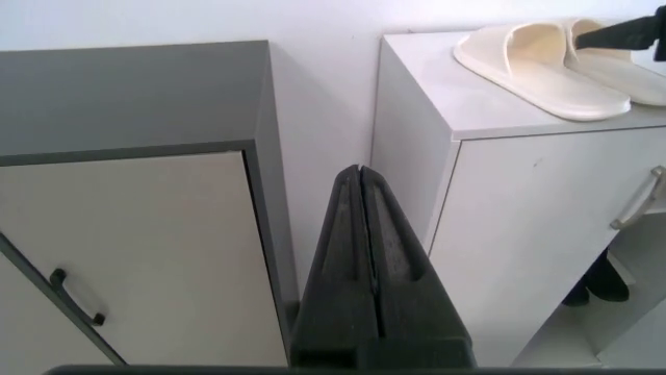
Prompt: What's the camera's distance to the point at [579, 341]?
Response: 61.5 cm.

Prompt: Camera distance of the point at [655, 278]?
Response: 47.3 cm.

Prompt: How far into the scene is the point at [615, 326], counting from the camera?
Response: 54.2 cm.

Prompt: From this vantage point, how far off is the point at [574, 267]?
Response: 36.7 cm.

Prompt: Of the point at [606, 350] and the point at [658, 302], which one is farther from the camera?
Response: The point at [606, 350].

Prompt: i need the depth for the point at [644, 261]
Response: 48.7 cm.

